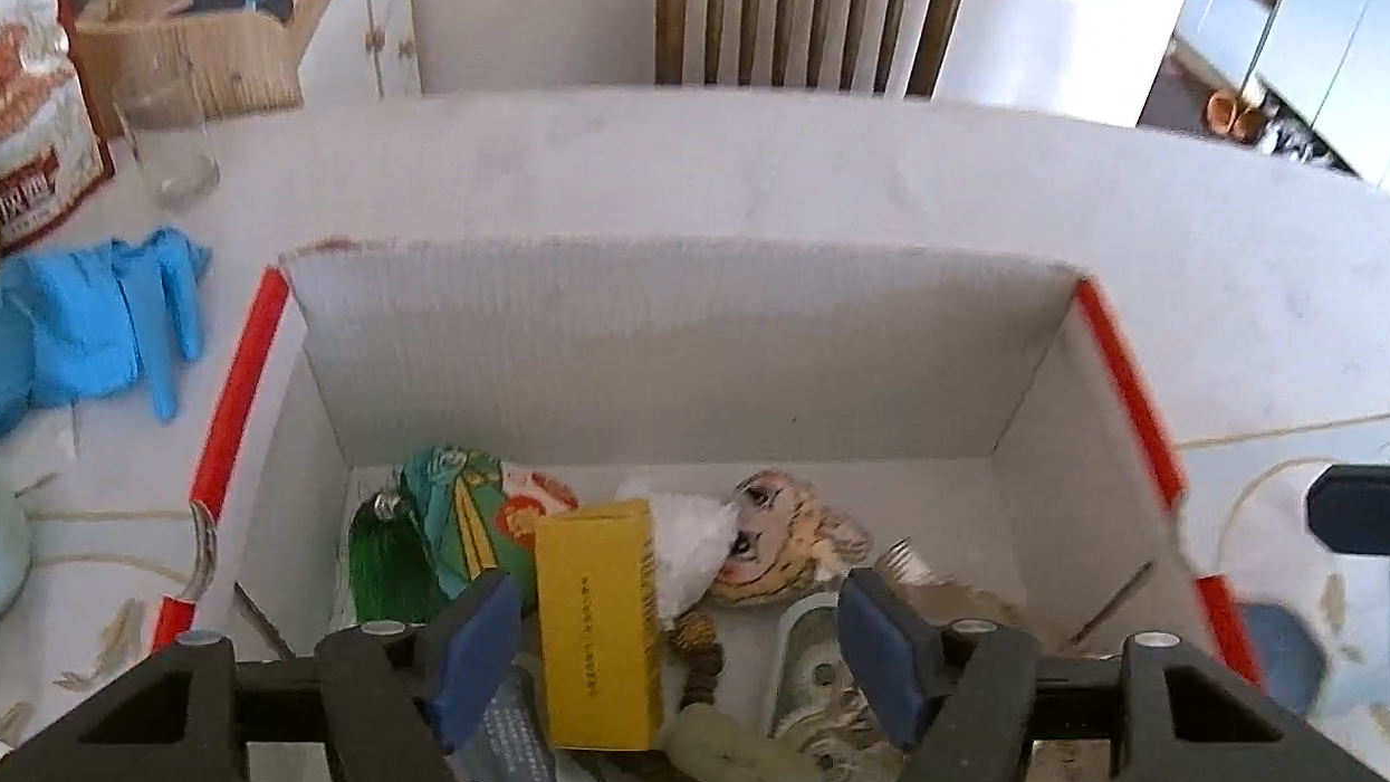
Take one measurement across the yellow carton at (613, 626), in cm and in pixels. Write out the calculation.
Actual size ≈ 3.3 cm
Endpoints: (541, 631), (656, 624)
Size in the image = sqrt((656 - 541)^2 + (631 - 624)^2) = 115 px
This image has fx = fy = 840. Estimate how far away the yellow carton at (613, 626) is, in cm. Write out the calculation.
Distance from the camera = focal length * actual size / size in the image = 840 * 3.3 / 115 = 24.1 cm
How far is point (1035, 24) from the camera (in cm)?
121.7
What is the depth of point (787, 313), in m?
0.280
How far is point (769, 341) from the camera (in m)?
0.289
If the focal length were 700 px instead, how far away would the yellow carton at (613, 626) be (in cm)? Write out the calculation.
Distance from the camera = focal length * actual size / size in the image = 700 * 3.3 / 115 = 20.1 cm
